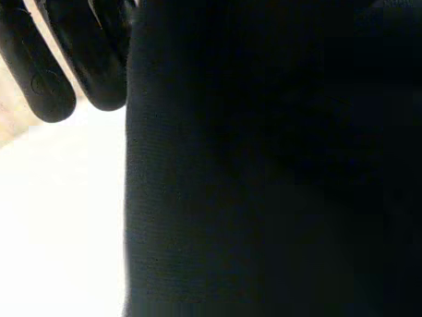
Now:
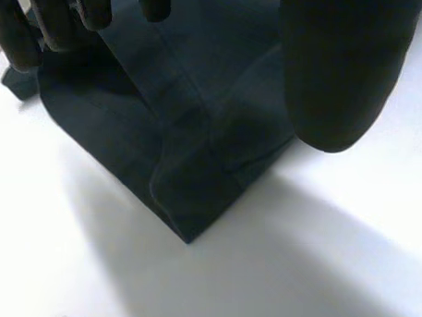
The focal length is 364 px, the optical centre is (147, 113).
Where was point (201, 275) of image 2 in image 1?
out of view
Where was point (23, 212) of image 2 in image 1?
out of view
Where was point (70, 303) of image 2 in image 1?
out of view
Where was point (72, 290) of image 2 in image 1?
out of view
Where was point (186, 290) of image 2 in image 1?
out of view
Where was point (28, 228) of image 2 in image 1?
out of view
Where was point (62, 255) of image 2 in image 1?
out of view
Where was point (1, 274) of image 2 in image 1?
out of view
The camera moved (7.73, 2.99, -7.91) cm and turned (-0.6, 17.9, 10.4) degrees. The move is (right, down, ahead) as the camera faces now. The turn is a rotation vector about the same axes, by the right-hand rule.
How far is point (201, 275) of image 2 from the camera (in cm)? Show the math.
Match in image 1: out of view, so can't triangulate
Depth ≈ 14.9 cm
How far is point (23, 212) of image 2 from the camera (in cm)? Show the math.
Match in image 1: out of view, so can't triangulate
Depth ≈ 23.8 cm
